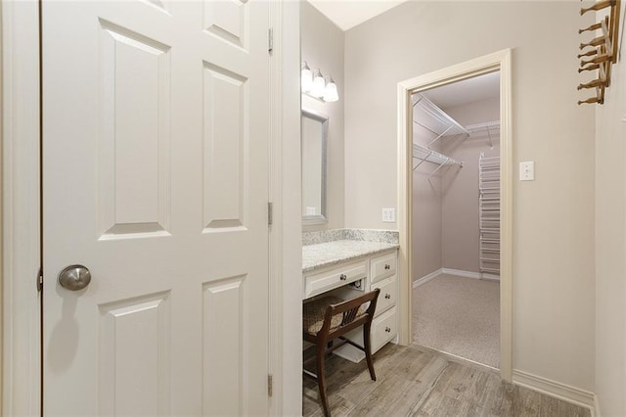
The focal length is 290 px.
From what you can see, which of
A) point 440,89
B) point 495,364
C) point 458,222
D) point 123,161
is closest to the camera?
point 123,161

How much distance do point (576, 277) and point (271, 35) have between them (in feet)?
6.69

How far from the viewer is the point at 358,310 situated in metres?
1.68

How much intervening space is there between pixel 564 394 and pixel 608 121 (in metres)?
1.53

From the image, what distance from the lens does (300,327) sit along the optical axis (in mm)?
1334

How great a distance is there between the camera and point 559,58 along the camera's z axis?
1.64m

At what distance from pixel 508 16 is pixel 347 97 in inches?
48.3

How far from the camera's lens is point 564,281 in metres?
1.64

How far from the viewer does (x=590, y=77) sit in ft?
5.03

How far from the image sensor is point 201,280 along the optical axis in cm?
100

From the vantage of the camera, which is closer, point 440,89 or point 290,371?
point 290,371

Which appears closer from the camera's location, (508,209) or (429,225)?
(508,209)

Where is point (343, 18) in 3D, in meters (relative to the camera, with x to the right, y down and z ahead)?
(0.26, -1.62, 2.43)

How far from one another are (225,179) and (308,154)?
1.30 m

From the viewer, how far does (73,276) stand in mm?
743

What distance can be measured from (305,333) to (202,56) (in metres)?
1.37

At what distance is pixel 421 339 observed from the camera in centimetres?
234

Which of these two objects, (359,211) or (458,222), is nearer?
(359,211)

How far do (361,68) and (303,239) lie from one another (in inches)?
62.5

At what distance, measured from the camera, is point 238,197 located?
111 cm

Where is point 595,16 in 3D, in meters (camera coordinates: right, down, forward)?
(1.52, -1.03, 1.54)

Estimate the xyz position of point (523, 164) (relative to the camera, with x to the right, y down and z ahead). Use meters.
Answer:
(1.29, -0.27, 1.75)

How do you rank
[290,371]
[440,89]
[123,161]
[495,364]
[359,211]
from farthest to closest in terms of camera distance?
[440,89] > [359,211] > [495,364] > [290,371] > [123,161]
